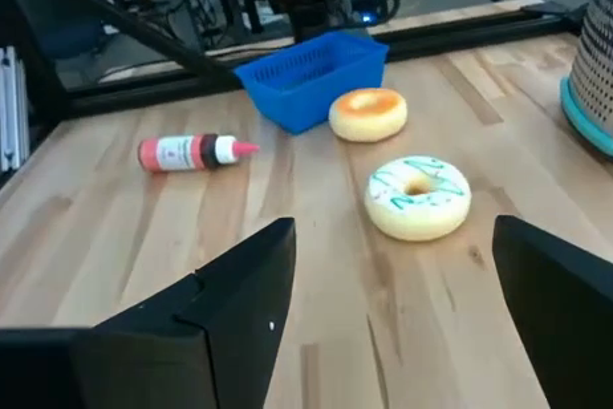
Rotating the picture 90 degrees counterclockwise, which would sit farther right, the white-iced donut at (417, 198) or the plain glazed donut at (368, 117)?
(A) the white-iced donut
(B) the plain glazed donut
A
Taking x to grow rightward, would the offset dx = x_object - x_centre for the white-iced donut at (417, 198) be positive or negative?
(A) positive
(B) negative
A
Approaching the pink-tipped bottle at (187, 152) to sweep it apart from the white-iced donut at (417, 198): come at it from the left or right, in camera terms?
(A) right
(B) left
A
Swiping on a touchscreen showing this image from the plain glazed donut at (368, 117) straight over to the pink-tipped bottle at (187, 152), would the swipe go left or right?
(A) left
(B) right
A
